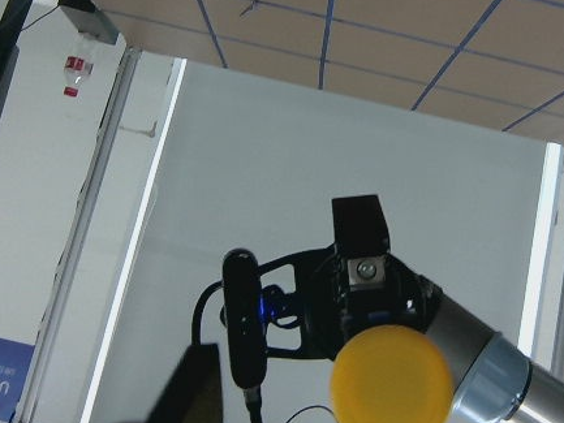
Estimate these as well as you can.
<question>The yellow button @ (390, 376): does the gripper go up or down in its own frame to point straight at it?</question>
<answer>down</answer>
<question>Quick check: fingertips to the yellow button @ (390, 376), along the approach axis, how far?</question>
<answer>~0.137 metres</answer>
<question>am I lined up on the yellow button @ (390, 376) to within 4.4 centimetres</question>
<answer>no</answer>
